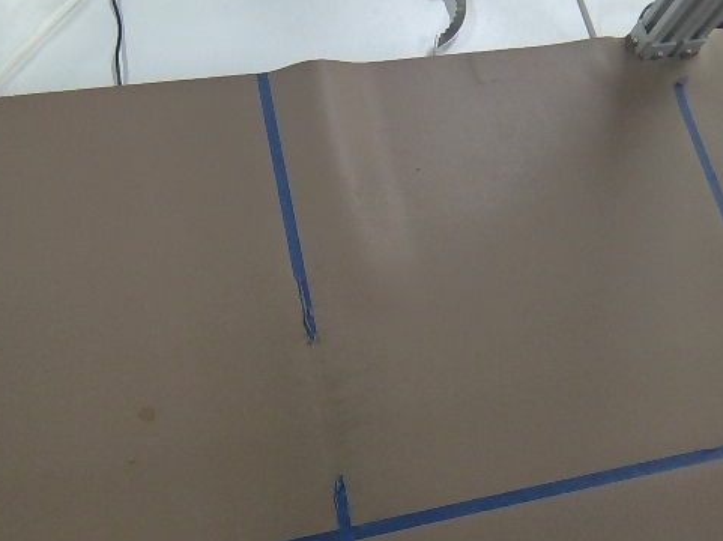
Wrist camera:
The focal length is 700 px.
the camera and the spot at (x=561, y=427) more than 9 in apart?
yes
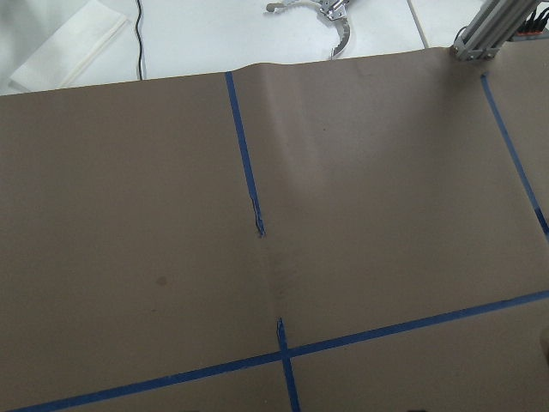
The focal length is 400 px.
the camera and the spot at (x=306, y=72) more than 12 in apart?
yes
